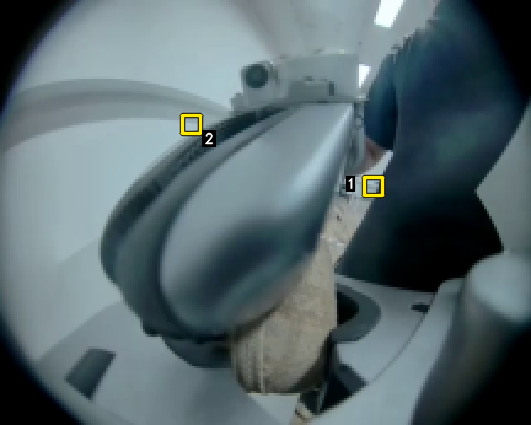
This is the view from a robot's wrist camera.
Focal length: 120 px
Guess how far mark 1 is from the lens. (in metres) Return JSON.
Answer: {"answer_m": 2.52}
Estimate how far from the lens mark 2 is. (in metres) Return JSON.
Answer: {"answer_m": 0.74}
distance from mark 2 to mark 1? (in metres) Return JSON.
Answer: {"answer_m": 3.60}
